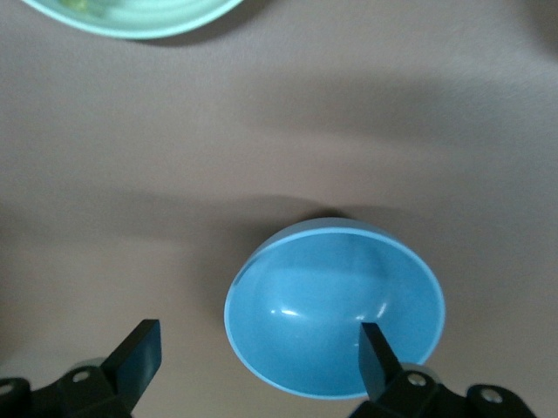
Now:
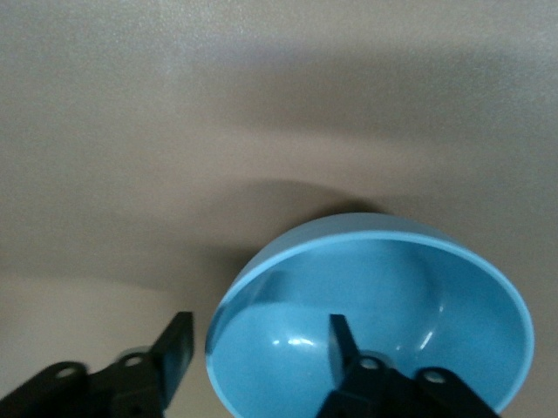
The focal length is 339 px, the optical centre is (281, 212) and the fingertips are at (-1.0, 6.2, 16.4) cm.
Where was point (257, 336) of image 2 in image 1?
[260, 305]
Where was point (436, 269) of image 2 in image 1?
[386, 259]
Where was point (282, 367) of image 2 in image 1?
[277, 332]
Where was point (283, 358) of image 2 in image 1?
[278, 324]
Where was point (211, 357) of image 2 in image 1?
[227, 317]
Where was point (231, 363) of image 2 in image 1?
[240, 325]
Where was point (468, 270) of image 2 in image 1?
[407, 261]
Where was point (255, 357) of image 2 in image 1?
[258, 322]
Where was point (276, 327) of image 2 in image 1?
[274, 300]
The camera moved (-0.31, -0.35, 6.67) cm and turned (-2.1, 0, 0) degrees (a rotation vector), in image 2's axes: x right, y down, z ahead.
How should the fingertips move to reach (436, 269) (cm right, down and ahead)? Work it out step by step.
In image 1: (386, 259)
Lens distortion: small
With the camera's turn undone = (386, 259) rotated by (2.1, 0, 0) degrees = (386, 246)
Disparity in x = 386 - 436 = -50 px
Pixels from centre = 386 - 281 = 105 px
Depth = (focal length * move right - pixels from centre * move ahead) / disparity = (339 * (-0.31) - 105 * 6.67) / (-50) = (-105.09 - 700.35) / (-50) = -805.44 / (-50) = 16.1 cm
Right of the camera = (x - centre x) * depth / focal length = (436 - 281) * 16.1 / 339 = 7.4 cm
Down from the camera = (y - centre y) * depth / focal length = (269 - 212) * 16.1 / 339 = 2.7 cm
From the fingertips = (right, down, depth) - fingertips = (7.4, 2.7, 16.1) - (-1.0, 6.2, 16.4) = (8.4, -3.5, -0.3) cm
If I closed now, would that point be between the fingertips? no
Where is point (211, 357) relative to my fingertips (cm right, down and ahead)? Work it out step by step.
In image 1: (227, 317)
Lens distortion: small
With the camera's turn undone = (227, 317) rotated by (2.1, 0, 0) degrees = (228, 304)
Disparity in y = 304 - 357 = -53 px
Pixels from centre = 304 - 212 = 92 px
Depth = (focal length * move down - pixels from centre * move ahead) / disparity = (339 * (-0.35) - 92 * 6.67) / (-53) = (-118.65 - 613.64) / (-53) = -732.29 / (-53) = 13.8 cm
Right of the camera = (x - centre x) * depth / focal length = (211 - 281) * 13.8 / 339 = -2.8 cm
Down from the camera = (y - centre y) * depth / focal length = (357 - 212) * 13.8 / 339 = 5.9 cm
From the fingertips = (right, down, depth) - fingertips = (-2.8, 5.9, 13.8) - (-1.0, 6.2, 16.4) = (-1.8, -0.3, -2.6) cm
If I closed now, would that point be between the fingertips? maybe
